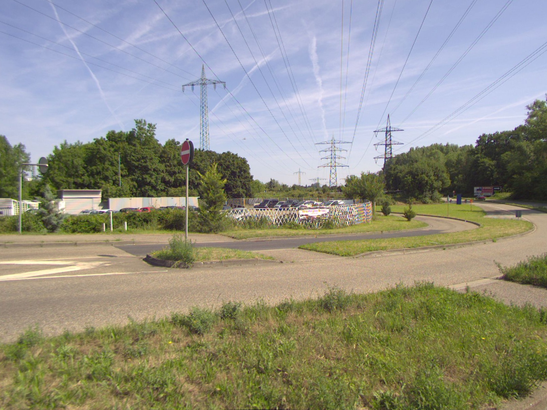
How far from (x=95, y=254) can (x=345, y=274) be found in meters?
6.57

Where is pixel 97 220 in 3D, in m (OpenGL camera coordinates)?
(-10.12, -0.84, -19.14)

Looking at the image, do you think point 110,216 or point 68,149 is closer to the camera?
point 110,216

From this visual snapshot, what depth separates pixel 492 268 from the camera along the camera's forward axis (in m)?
8.64

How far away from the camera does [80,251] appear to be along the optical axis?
31.1 ft

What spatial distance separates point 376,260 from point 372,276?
2.94 metres

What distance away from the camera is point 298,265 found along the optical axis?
28.0ft

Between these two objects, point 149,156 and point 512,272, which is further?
point 149,156

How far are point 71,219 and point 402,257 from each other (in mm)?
17919

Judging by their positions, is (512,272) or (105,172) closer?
(512,272)

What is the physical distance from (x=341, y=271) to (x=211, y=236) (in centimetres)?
935

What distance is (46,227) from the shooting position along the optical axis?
14.9 meters

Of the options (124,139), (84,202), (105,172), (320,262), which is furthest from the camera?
(124,139)

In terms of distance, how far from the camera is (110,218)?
18766 millimetres

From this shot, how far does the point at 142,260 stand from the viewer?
8.26 metres

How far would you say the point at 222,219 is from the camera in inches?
741

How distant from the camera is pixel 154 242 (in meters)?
13.2

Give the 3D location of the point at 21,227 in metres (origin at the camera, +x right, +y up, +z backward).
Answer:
(-10.68, -0.91, -13.96)

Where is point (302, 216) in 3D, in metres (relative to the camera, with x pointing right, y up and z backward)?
(2.20, -0.81, -25.88)

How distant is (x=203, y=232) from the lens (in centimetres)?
1782

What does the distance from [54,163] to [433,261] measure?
3061 inches

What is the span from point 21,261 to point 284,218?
19.0 meters

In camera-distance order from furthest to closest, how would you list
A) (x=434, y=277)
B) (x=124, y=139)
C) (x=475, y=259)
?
(x=124, y=139) → (x=475, y=259) → (x=434, y=277)
